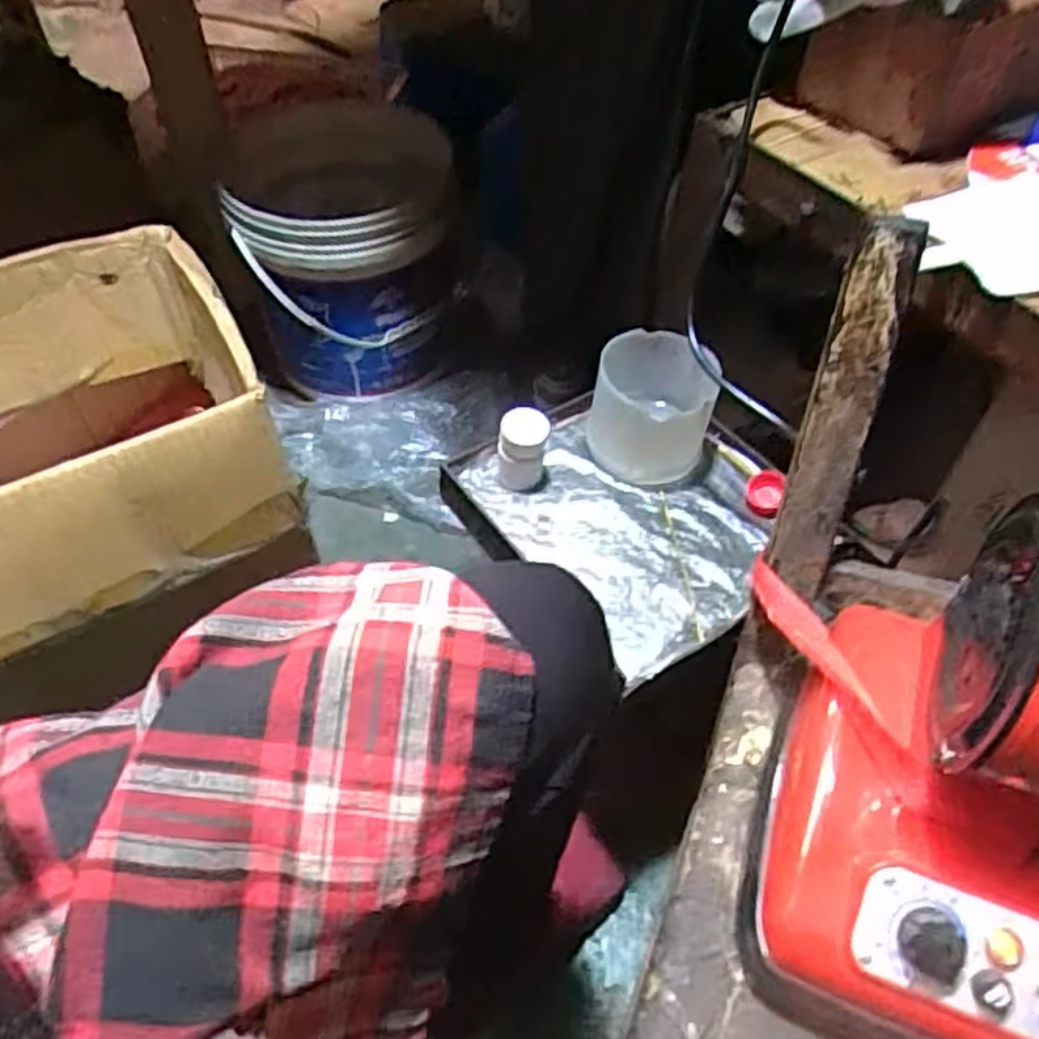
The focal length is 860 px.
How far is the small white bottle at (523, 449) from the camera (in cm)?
62.0
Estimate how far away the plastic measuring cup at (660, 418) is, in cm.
64.6
